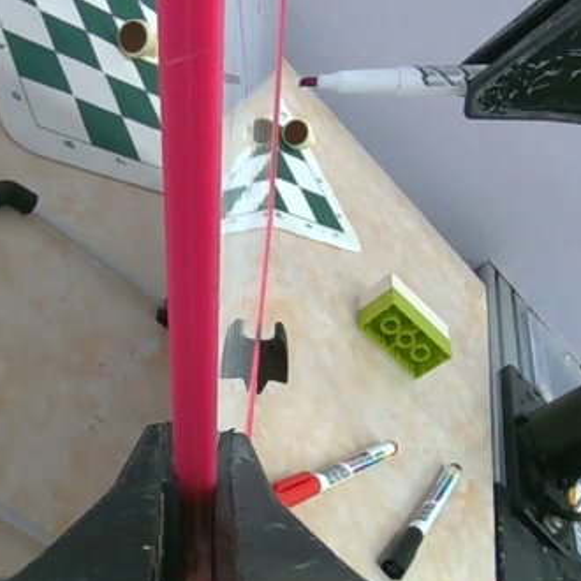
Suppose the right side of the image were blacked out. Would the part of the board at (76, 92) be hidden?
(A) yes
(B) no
(B)
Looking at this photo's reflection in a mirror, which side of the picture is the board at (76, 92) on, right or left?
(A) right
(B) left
(A)
